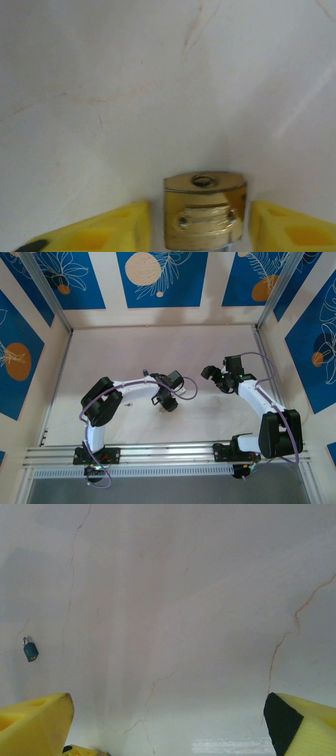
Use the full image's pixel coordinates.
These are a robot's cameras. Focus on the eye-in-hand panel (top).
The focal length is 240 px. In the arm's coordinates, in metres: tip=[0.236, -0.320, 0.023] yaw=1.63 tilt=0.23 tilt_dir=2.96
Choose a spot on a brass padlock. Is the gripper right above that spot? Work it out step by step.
Brass padlock: pixel (205, 205)
Where the gripper would land: (199, 214)
Offset right in the picture ≈ 0.001 m
Offset up in the picture ≈ 0.010 m
Picture right, in the arm's axes = (cos(yaw), sin(yaw)) = (cos(1.63), sin(1.63)) = (-0.059, 0.998)
Picture up, in the arm's axes = (-sin(yaw), cos(yaw)) = (-0.998, -0.059)
Move = offset right × picture right + offset up × picture up = 0.001 × (-0.059, 0.998) + 0.010 × (-0.998, -0.059) = (-0.010, 0.000) m
New position = tip + move = (0.236, -0.320) + (-0.010, 0.000) = (0.226, -0.320) m
Distance to move = √((-0.010)² + 0.000²) = 0.010 m
Lined up (within 0.02 m)? 0.010 < 0.02, so yes
